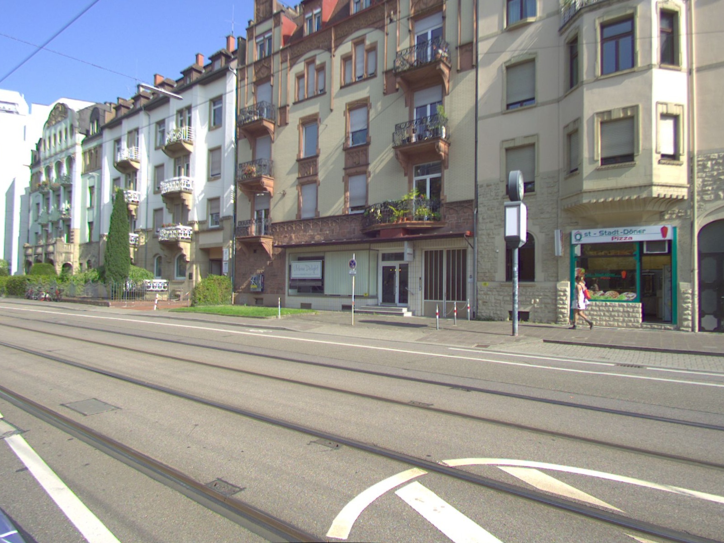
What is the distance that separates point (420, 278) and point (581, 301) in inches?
284

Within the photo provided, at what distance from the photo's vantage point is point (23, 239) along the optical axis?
187 feet

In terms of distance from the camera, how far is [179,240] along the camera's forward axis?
3128 centimetres

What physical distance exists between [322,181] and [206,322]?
10.2 m

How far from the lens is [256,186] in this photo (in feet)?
92.7

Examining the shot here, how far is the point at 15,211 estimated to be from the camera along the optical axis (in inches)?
2233

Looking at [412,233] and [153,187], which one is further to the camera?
[153,187]

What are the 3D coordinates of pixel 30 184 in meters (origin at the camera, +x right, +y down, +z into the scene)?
(-40.76, -10.45, 52.74)

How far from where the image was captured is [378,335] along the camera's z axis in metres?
15.6

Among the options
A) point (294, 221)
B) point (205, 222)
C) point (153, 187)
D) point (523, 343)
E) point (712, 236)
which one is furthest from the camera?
point (153, 187)

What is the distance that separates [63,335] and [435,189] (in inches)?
771

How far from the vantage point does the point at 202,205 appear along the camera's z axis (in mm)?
31634

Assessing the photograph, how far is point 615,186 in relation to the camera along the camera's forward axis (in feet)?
52.3

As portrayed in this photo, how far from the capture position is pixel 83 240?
43.0m

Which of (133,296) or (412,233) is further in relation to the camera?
(133,296)

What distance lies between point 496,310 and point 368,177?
30.0ft

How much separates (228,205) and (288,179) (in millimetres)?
5472

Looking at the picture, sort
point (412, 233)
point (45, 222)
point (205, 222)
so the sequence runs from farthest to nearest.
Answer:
point (45, 222) → point (205, 222) → point (412, 233)

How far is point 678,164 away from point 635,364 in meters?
8.31

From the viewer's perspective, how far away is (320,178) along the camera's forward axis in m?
25.2

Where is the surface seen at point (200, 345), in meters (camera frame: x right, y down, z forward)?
(-3.94, 1.77, 10.76)

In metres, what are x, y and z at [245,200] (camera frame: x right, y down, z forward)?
(-7.63, -4.50, 28.85)
